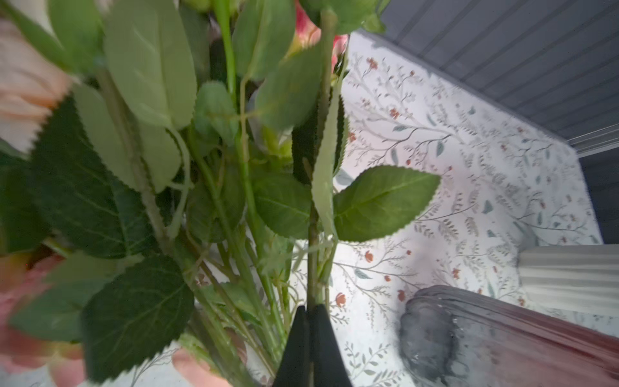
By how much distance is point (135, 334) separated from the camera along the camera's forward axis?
7.3 cm

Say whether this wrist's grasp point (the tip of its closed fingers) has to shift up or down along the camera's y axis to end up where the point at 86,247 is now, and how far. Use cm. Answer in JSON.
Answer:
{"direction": "up", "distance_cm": 3.2}

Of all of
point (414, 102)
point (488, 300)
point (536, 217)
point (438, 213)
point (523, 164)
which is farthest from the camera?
point (523, 164)

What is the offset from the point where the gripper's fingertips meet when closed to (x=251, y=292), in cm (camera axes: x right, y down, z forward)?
(-3.4, 0.4, 3.5)

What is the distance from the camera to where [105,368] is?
6.7 cm

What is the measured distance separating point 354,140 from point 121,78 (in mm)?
225

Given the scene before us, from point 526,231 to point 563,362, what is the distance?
1.054 ft

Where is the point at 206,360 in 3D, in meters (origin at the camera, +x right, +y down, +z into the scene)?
(-0.065, 0.097, 0.135)

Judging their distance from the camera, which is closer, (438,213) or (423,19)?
(438,213)

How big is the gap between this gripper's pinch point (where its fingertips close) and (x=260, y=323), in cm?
5.1

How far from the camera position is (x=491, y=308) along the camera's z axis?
175mm

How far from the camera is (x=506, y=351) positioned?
0.498 feet

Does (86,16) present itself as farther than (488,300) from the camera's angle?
No

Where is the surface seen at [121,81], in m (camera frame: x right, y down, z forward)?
(-0.072, -0.040, 0.083)

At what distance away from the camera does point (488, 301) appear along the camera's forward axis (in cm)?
18.5

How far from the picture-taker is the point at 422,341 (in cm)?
20.0

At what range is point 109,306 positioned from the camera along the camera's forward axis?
71 millimetres

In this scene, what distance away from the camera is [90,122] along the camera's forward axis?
0.278ft

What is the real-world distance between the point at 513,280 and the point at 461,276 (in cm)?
11.7

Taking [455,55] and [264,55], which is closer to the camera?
[264,55]

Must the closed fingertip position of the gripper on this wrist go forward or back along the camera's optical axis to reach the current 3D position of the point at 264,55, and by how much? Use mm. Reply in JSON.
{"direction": "forward", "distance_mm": 19}

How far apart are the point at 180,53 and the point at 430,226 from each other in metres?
0.301

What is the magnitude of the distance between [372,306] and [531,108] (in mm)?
581

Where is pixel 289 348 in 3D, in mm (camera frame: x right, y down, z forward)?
(-7, 46, 70)

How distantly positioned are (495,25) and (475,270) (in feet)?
1.152

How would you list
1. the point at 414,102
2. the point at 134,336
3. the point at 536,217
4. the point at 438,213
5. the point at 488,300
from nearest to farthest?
the point at 134,336 < the point at 488,300 < the point at 438,213 < the point at 414,102 < the point at 536,217

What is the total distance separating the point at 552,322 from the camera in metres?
0.149
